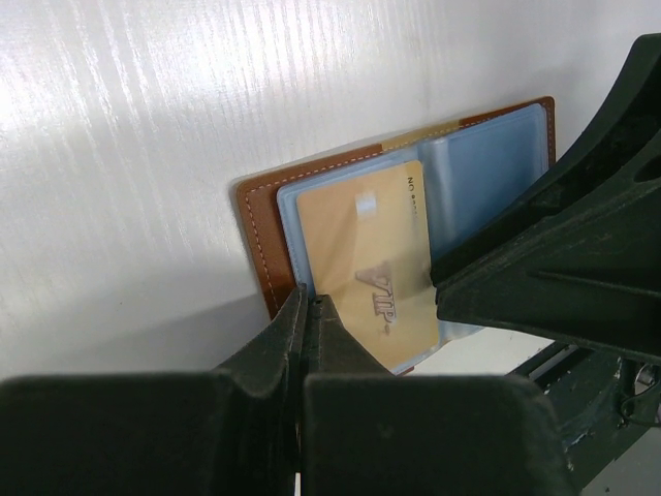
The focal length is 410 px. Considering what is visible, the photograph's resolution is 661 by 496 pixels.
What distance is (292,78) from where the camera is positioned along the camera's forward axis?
0.446ft

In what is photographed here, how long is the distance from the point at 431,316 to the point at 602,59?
0.569ft

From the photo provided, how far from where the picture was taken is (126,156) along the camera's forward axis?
0.382 ft

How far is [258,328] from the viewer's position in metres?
0.149

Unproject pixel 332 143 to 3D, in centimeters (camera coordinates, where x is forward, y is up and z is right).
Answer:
(14.8, 4.0, 0.0)

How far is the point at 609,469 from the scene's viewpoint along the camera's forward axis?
341 millimetres

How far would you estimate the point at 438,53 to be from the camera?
0.164 m

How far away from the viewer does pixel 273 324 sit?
10.7cm

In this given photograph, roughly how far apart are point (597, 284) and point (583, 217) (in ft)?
0.078

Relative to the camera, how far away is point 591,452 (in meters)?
0.314

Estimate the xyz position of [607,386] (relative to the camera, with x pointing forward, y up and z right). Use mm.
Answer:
(308, -103, 212)

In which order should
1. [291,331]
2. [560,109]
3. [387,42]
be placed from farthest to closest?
[560,109] > [387,42] > [291,331]

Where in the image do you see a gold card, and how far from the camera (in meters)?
[367, 258], 0.158 meters

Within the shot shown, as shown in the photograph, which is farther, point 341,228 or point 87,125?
point 341,228

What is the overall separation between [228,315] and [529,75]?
17.6cm

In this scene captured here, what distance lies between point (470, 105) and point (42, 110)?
6.20 inches

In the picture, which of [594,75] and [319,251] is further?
[594,75]

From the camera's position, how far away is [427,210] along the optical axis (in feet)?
0.551
